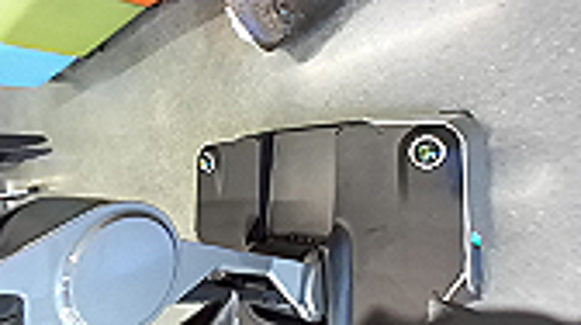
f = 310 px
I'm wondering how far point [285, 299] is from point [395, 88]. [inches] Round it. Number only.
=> 22
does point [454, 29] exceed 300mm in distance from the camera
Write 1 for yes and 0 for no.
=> 1
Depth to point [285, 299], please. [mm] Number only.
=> 630
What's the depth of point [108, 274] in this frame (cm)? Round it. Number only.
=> 28
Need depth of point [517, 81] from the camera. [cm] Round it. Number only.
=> 66
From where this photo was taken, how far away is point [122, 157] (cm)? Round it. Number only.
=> 158
